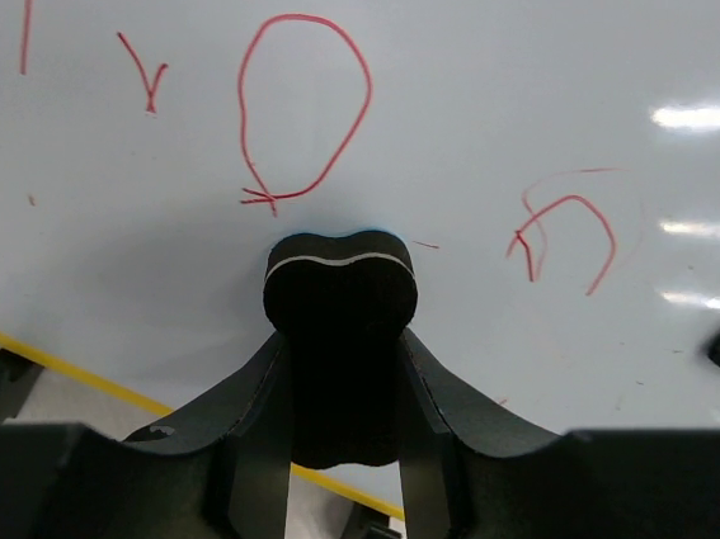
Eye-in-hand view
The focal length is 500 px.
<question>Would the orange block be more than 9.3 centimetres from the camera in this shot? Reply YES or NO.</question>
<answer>I can't spot any orange block.</answer>
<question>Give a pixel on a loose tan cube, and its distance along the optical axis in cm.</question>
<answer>This photo doesn't show any loose tan cube.</answer>
